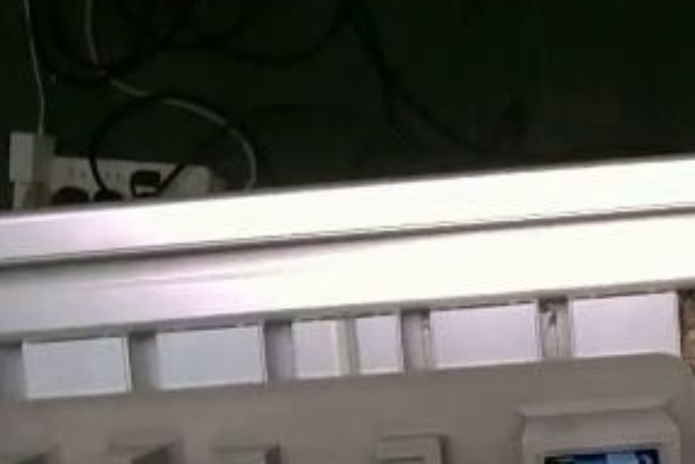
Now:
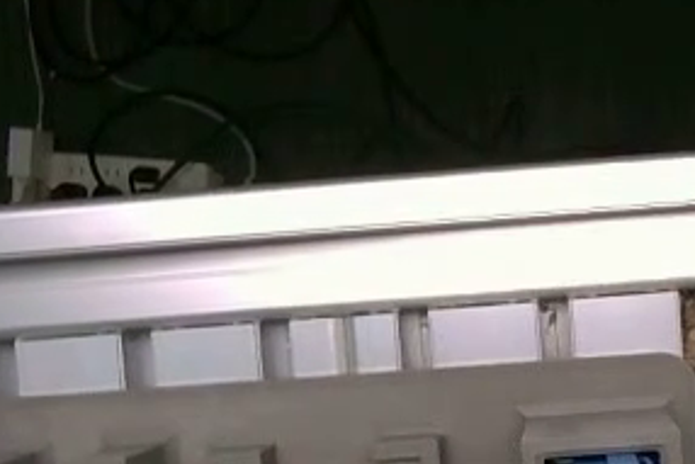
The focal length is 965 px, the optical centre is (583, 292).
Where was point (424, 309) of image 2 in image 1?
[425, 311]
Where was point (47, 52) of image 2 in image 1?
[48, 56]
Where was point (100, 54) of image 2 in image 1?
[101, 58]
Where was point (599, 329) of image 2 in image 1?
[598, 329]
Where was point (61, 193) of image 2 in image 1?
[63, 197]
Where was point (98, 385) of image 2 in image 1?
[104, 387]
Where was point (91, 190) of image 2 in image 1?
[92, 194]
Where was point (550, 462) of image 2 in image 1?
[550, 461]
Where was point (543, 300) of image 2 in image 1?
[543, 300]
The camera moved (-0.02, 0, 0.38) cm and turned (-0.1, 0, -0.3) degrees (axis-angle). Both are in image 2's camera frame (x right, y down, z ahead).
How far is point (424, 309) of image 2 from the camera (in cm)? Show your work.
Same point in image 1: (425, 311)
Lens distortion: small
Without the rotation = (425, 311) rotated by (0.1, 0, 0.3) degrees = (425, 308)
Shift in x = 425 − 424 = 1 px, too small to triangulate
Depth by eye ≈ 27.3 cm
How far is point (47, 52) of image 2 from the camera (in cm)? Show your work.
Same point in image 1: (48, 56)
Lens distortion: small
Without the rotation = (48, 56) rotated by (0.1, 0, 0.3) degrees = (49, 51)
Shift in x = 49 − 47 = 2 px, too small to triangulate
Depth by eye ≈ 111.9 cm
